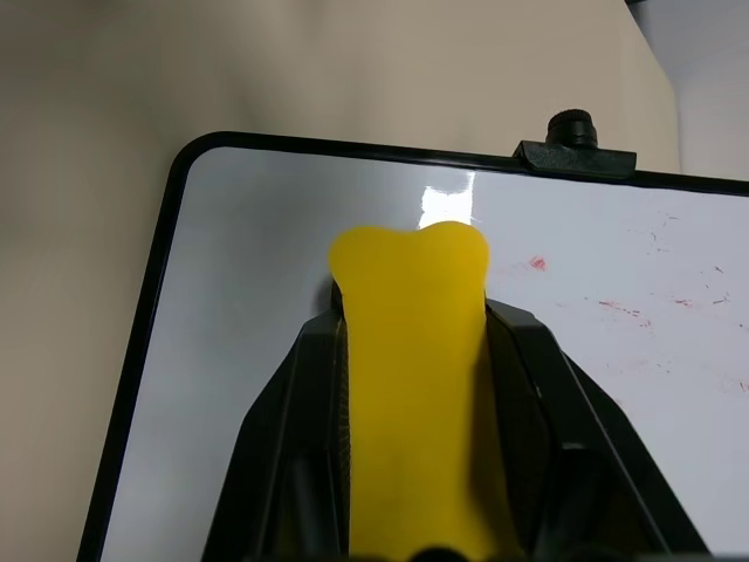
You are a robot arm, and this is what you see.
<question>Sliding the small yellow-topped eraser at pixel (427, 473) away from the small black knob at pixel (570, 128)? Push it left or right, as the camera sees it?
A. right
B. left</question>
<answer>B.</answer>
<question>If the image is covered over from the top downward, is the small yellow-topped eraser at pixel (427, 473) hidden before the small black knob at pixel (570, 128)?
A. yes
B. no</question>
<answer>B.</answer>
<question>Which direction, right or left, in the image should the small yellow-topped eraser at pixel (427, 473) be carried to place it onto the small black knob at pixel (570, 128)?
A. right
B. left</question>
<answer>A.</answer>
